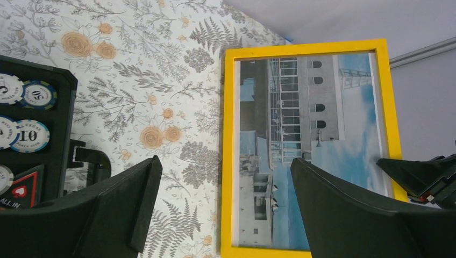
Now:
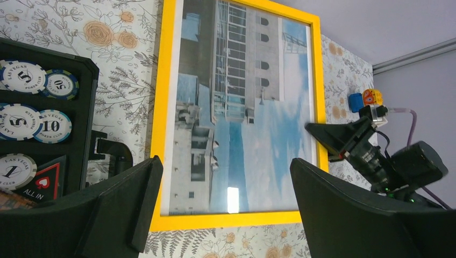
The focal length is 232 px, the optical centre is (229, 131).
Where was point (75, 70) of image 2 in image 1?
[53, 81]
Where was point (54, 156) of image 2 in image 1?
[31, 165]
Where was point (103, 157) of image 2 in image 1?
[81, 165]
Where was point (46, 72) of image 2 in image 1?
[24, 83]
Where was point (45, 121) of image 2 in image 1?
[23, 131]
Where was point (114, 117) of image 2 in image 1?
[93, 126]
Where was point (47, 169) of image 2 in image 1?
[24, 177]
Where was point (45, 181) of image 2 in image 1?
[22, 190]
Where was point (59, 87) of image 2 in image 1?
[37, 97]
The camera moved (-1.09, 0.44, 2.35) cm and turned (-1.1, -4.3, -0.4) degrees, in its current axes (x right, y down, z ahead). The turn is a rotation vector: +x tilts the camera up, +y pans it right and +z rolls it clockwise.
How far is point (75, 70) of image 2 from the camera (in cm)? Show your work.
Match in image 1: (53, 81)
Lens distortion: small
Corrected for the turn = (53, 81) rotated by (1.1, 4.3, 0.4) degrees = (79, 78)
Parallax in y = 78 - 70 = 8 px, too small to triangulate
Estimated depth ≈ 27.9 cm
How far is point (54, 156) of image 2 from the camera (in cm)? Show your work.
Match in image 1: (31, 165)
Lens distortion: small
Corrected for the turn = (31, 165) rotated by (1.1, 4.3, 0.4) degrees = (60, 157)
Parallax in x = 60 - 54 = 6 px, too small to triangulate
Estimated depth ≈ 25.4 cm
